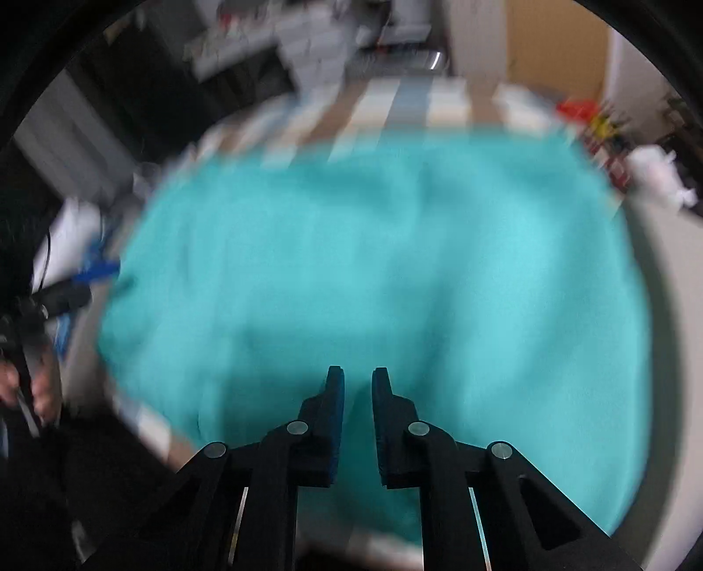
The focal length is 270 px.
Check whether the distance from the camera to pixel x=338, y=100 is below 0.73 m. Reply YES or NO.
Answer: YES
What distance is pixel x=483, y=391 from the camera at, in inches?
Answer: 4.4 in
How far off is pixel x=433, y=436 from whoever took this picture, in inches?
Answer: 2.6 in
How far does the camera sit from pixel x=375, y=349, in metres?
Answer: 0.136 m
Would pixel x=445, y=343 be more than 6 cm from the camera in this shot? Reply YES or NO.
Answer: YES
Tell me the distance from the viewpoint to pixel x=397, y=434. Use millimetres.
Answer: 73 mm
